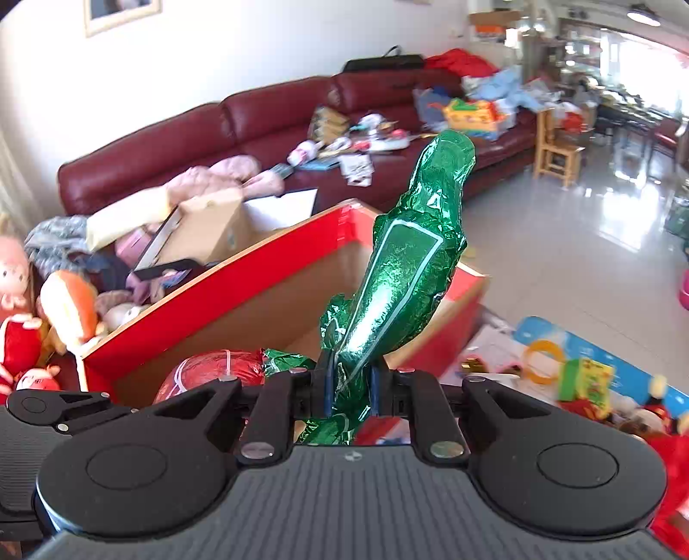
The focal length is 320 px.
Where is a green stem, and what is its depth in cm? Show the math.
Position in the image: (401, 276)
Opposite edges: (364, 278), (432, 316)
Apparent size = √((432 - 364)² + (316 - 278)²) = 78 px
Actual size ≈ 2.7 cm
Depth = focal length · actual size / apparent size = 320 · 2.7 / 78 = 11.1 cm
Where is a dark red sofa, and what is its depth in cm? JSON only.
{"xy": [266, 111], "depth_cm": 150.1}
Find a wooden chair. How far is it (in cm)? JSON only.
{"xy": [555, 147], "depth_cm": 206.7}
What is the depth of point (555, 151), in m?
2.081
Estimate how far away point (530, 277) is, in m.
1.418
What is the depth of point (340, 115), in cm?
173.5
